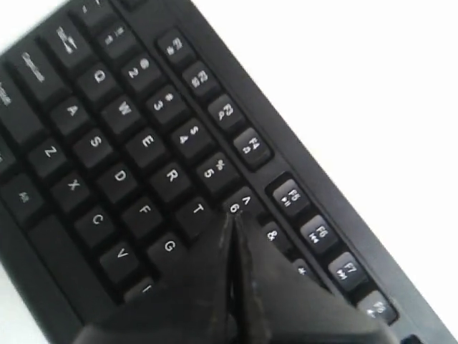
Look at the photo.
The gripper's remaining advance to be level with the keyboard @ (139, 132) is 5.4 cm.
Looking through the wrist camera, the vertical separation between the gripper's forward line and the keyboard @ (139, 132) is 2.8 cm up.
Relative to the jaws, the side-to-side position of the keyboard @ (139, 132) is 4.1 cm left.
